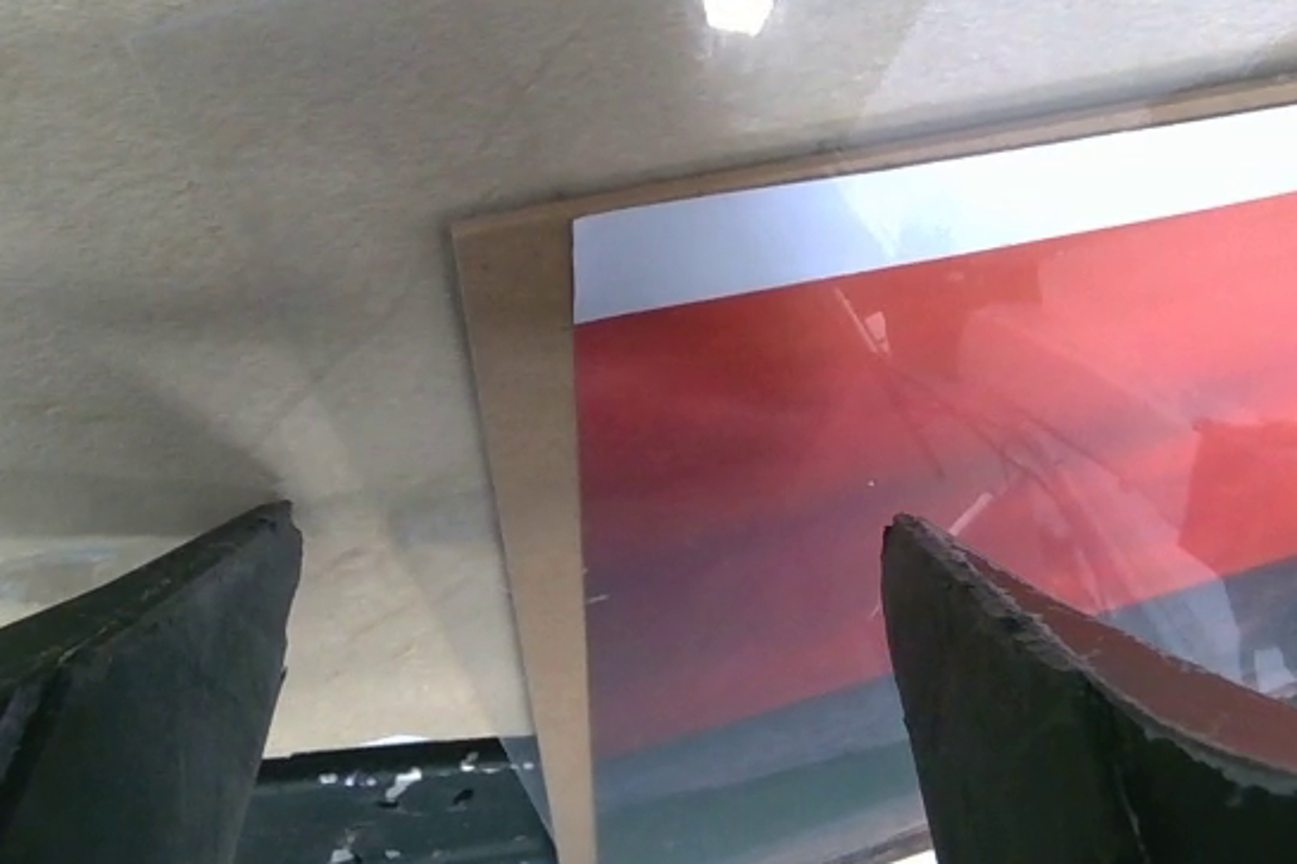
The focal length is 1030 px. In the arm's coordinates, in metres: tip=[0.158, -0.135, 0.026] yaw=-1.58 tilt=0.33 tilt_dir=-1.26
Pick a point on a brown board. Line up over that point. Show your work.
Brown board: pixel (519, 470)
Going straight down, the gripper lands at: (570, 471)
Gap right in the image: about -0.007 m
Gap up in the image: about 0.003 m
Image right, in the arm's axes = (cos(yaw), sin(yaw)) = (cos(-1.58), sin(-1.58)) = (-0.009, -1.000)
Image up, in the arm's axes = (-sin(yaw), cos(yaw)) = (1.000, -0.009)
Move = gap right * image right + gap up * image up = -0.007 * (-0.009, -1.000) + 0.003 * (1.000, -0.009) = (0.003, 0.007) m
Target = tip + move = (0.158, -0.135) + (0.003, 0.007) = (0.161, -0.128) m
Length of the move = sqrt(0.003^2 + 0.007^2) = 0.008 m
Lined up to begin with (within 0.02 m)? 0.008 < 0.02, so yes
